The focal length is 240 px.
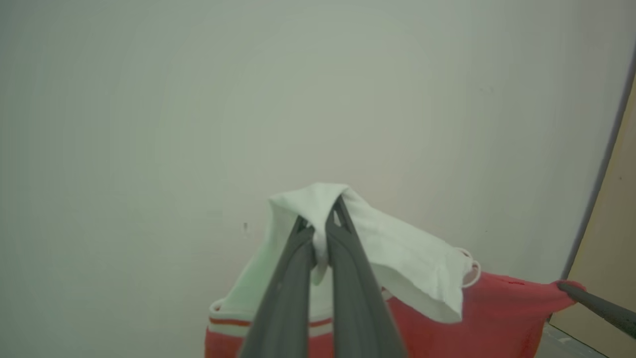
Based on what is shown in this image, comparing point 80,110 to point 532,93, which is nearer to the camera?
point 80,110

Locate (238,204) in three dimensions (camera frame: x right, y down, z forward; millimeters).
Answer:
(-95, 17, 284)

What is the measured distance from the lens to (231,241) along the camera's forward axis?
287 mm

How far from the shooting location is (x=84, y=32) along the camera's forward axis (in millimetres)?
240

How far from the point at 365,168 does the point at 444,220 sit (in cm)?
24.4

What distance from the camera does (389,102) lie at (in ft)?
1.217

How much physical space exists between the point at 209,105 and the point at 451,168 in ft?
1.454

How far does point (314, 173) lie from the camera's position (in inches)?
12.94

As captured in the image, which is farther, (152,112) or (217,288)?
(217,288)

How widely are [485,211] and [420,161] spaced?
278 millimetres

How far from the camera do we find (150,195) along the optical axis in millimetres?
239

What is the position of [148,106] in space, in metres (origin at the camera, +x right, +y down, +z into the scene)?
(-0.165, -0.082, 0.227)

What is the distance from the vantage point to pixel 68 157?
20.3 centimetres

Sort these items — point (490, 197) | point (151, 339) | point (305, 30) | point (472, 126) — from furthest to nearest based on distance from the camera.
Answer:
point (490, 197)
point (472, 126)
point (305, 30)
point (151, 339)

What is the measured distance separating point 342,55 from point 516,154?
0.548 meters

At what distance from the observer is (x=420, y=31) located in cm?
38.3

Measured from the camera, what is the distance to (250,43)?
0.288m

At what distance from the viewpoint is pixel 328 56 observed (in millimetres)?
314

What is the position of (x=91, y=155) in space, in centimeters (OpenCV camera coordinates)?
(-20.9, -3.1, 21.0)

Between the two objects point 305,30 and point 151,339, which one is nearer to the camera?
point 151,339

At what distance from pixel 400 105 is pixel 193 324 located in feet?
1.386

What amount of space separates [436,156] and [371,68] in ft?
0.685

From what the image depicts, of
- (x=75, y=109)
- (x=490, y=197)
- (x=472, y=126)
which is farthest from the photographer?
(x=490, y=197)
